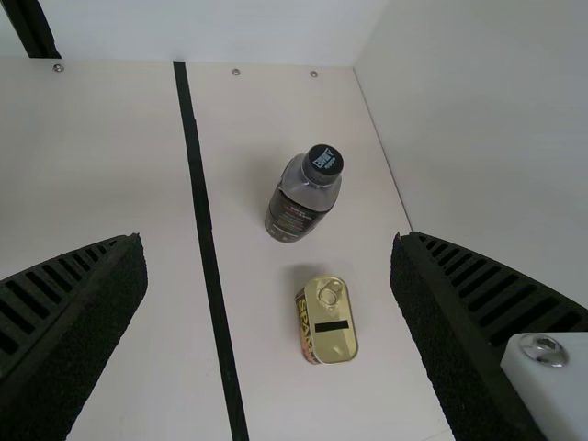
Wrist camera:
- camera to the point at (161, 267) longer than camera to the point at (116, 89)?
1) No
2) Yes
- 1
- camera to the point at (236, 409) longer than camera to the point at (94, 62)?
1) Yes
2) No
- 2
- camera to the point at (463, 294) longer than camera to the point at (361, 342)?
1) Yes
2) No
- 2
- Give the depth of the point at (206, 137) relative to the camera.
1) 53.0 cm
2) 186.6 cm
3) 99.4 cm
- 1
